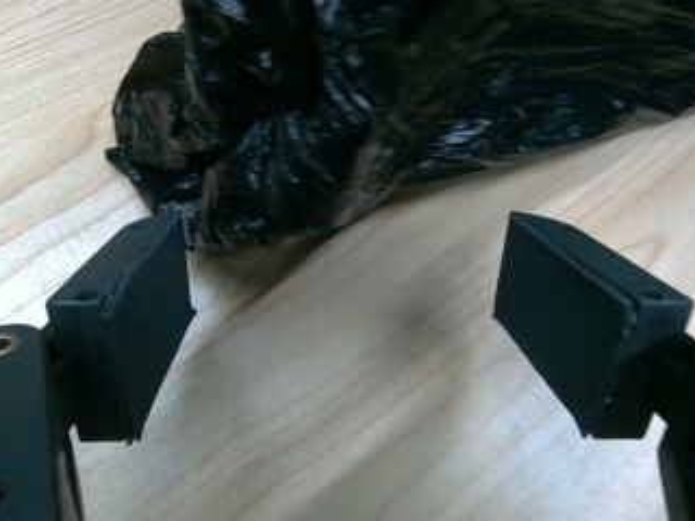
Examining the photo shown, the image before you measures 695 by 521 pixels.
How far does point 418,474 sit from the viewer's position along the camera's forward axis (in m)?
0.101

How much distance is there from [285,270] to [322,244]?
12 millimetres

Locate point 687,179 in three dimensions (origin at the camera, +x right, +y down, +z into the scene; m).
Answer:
(0.102, -0.024, 0.148)

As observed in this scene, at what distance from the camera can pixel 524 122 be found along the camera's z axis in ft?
0.456

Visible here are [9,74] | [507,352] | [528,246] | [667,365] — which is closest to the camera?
[667,365]

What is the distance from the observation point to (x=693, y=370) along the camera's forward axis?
6.9cm

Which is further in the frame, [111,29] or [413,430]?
[111,29]

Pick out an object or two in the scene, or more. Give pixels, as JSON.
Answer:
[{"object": "black bin bag", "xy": [420, 98]}]

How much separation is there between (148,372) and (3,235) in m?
0.070

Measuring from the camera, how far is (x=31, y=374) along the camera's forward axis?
0.059 meters

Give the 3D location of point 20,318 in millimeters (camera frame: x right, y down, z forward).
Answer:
(-78, 14, 106)

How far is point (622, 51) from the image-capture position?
5.66 inches

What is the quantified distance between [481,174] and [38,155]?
0.419ft

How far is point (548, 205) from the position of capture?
138mm

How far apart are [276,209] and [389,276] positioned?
0.147 ft

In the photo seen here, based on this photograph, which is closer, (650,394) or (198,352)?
(650,394)

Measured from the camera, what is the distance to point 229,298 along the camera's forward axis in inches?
4.51

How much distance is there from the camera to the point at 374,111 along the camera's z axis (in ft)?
0.243
